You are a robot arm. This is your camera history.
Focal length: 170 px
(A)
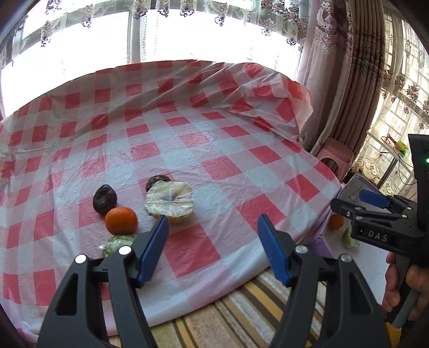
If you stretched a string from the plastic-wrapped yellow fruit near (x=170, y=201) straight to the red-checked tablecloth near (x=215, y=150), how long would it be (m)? 0.172 m
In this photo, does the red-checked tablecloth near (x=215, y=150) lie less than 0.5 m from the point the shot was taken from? yes
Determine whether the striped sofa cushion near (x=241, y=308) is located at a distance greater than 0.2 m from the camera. no
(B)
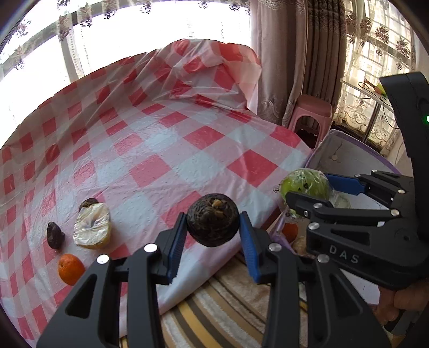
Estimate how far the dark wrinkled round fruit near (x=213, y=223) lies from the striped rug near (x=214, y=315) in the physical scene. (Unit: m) 0.096 m
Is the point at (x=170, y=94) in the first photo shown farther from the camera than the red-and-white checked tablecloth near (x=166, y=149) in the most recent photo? yes
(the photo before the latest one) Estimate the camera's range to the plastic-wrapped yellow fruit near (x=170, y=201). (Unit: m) 0.189 m
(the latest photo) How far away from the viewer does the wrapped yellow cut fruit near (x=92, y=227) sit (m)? 0.147 m
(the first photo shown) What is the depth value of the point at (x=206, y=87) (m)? 0.508 m
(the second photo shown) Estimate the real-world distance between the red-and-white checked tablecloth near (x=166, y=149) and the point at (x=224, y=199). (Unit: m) 0.186 m
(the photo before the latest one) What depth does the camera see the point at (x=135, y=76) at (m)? 0.442 m
